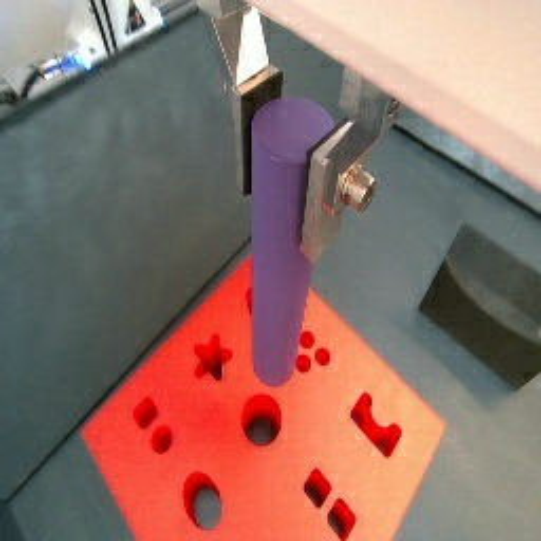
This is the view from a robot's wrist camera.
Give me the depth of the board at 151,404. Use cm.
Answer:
30.8 centimeters.
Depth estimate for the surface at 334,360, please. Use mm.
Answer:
321 millimeters.
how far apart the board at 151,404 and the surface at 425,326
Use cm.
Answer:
31.6 centimeters.
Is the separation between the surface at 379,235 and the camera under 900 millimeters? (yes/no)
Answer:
Yes.
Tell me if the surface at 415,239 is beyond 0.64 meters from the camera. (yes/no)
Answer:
No.
